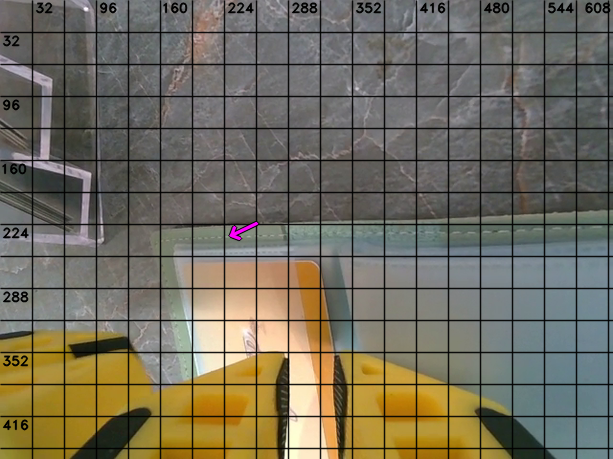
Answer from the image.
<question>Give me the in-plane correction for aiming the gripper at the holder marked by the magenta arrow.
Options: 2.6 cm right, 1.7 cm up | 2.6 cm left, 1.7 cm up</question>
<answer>2.6 cm left, 1.7 cm up</answer>
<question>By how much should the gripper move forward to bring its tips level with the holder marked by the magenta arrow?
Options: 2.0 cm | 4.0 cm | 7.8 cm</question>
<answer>4.0 cm</answer>
